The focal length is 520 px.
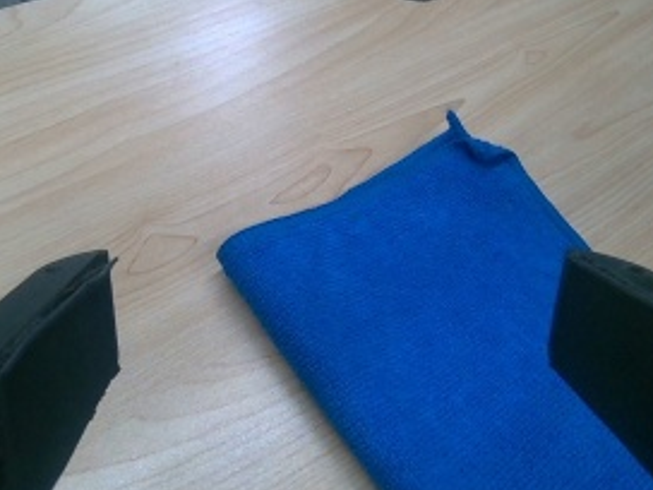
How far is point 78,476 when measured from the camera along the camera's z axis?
155 mm

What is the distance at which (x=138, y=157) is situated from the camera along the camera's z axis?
0.23 m

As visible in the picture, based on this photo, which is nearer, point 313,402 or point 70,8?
point 313,402

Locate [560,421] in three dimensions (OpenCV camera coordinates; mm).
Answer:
(85, 64, 198)

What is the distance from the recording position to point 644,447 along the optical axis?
0.08 metres

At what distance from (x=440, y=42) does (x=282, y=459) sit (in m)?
0.26

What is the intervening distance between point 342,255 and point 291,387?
2.33 inches

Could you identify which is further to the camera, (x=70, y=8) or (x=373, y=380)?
(x=70, y=8)

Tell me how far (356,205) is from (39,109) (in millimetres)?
156

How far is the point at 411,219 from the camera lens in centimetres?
23.4

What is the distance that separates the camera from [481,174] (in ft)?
0.81

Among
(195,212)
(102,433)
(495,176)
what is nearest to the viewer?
(102,433)

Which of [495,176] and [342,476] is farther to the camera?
[495,176]

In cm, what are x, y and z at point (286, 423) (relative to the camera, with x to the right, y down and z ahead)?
(-1.4, 6.1, 17.8)

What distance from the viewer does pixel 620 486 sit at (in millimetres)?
187

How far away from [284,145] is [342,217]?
0.05 metres

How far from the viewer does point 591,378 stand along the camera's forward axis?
92 millimetres

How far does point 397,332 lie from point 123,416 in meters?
0.10

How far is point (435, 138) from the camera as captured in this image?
25.4 centimetres

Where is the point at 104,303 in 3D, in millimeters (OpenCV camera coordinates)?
(-38, 10, 85)

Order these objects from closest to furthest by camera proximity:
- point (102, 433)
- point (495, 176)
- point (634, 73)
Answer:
point (102, 433)
point (495, 176)
point (634, 73)

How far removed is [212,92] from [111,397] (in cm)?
16.0

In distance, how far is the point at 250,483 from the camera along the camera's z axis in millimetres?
165
